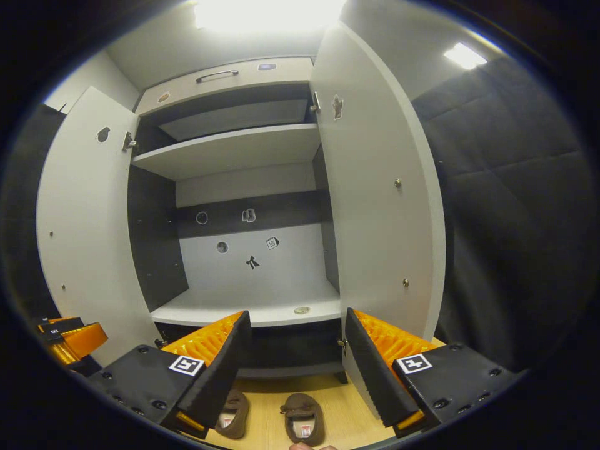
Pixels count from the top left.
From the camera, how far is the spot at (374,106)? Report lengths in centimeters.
approximately 14.9 centimeters

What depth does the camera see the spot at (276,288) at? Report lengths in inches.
approximately 22.4 inches

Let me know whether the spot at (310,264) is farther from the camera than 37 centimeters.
yes

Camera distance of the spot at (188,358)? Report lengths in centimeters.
approximately 6.3 centimeters

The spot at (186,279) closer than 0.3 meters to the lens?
no

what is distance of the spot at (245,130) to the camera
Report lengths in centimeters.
approximately 38.5 centimeters

